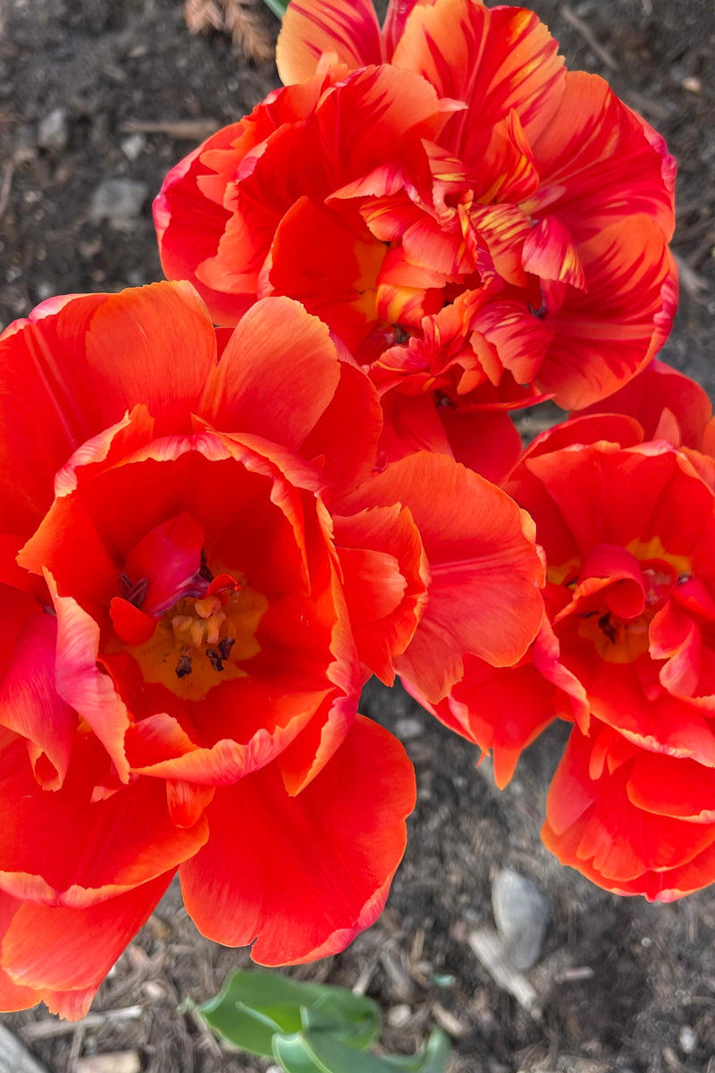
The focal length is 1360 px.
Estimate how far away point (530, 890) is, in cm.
47.3
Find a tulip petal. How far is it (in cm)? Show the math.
Pixel: (305, 852)
Opposite edges: (208, 935), (405, 760)
Span in pixels = sqrt((405 - 208)^2 + (935 - 760)^2) = 264 px
Actual span: about 5.9 cm
Distance = focal length * actual span / span in pixels = 1360 * 5.9 / 264 = 30.4 cm
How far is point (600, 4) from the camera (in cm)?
49.9
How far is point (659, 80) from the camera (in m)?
0.499
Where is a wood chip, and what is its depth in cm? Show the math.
Pixel: (73, 1026)
Opposite edges: (21, 1034), (143, 1009)
Span in pixels = sqrt((143 - 21)^2 + (1034 - 1009)^2) = 125 px
Actual span: about 4.3 cm
Distance = focal length * actual span / span in pixels = 1360 * 4.3 / 125 = 46.8 cm
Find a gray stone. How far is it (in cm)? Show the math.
Pixel: (520, 917)
Opposite edges: (510, 868), (528, 967)
Span in pixels = sqrt((528 - 510)^2 + (967 - 868)^2) = 101 px
Actual span: about 3.5 cm
Distance = focal length * actual span / span in pixels = 1360 * 3.5 / 101 = 47.1 cm
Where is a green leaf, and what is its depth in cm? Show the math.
Pixel: (286, 1010)
Opposite edges: (200, 1009), (378, 1015)
Span in pixels = sqrt((378 - 200)^2 + (1015 - 1009)^2) = 178 px
Actual span: about 5.1 cm
Distance = focal length * actual span / span in pixels = 1360 * 5.1 / 178 = 39.0 cm
